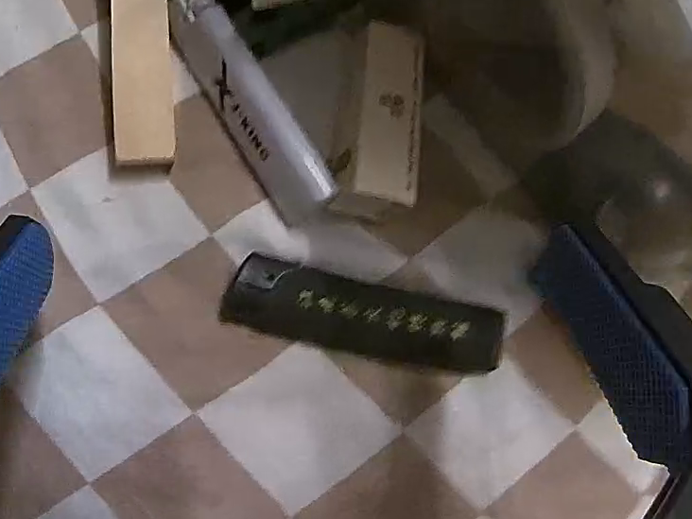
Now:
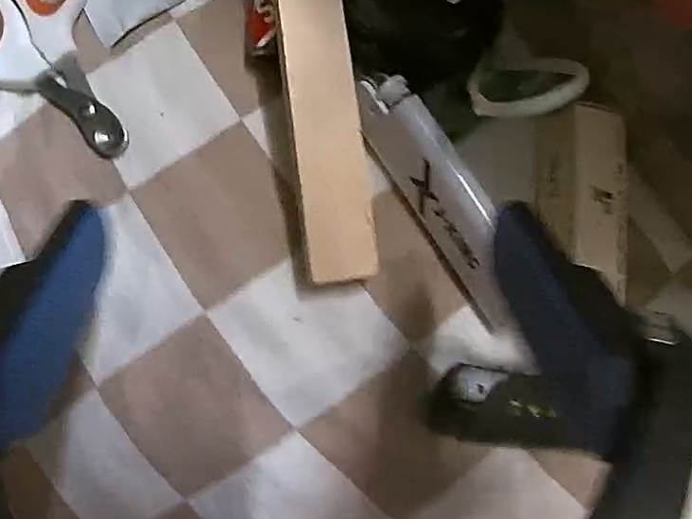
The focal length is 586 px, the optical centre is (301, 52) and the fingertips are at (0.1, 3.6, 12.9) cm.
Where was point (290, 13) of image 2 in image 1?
out of view
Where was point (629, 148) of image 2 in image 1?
[430, 69]
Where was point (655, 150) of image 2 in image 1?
[467, 80]
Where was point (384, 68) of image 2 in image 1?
out of view
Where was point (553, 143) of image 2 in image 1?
[353, 59]
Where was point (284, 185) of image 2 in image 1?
[105, 84]
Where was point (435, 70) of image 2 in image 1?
out of view
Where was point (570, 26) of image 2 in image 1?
out of view
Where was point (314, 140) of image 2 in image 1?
[127, 43]
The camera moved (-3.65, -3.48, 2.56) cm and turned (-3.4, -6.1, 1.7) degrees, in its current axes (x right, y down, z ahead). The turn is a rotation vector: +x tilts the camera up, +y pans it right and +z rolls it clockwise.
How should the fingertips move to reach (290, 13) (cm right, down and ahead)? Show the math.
Same point in image 1: out of view, so can't triangulate
Estimated depth ≈ 15.5 cm
Right of the camera = (x - centre x) · depth / focal length = (290 - 301) · 15.5 / 586 = -0.3 cm
Down from the camera = (y - centre y) · depth / focal length = (13 - 52) · 15.5 / 586 = -1.0 cm
Offset = (right, down, depth) - fingertips = (-0.3, -1.0, 15.5) - (0.1, 3.6, 12.9) = (-0.4, -4.6, 2.6) cm
Between the fingers? no
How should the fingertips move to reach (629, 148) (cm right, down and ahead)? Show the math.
Same point in image 1: (430, 69)
Lens distortion: too large to triangulate
Estimated depth ≈ 14.9 cm
Right of the camera ≈ 9.5 cm
Down from the camera ≈ 2.8 cm
Offset = (right, down, depth) - fingertips = (9.5, 2.8, 14.9) - (0.1, 3.6, 12.9) = (9.4, -0.8, 2.0) cm
Between the fingers? no
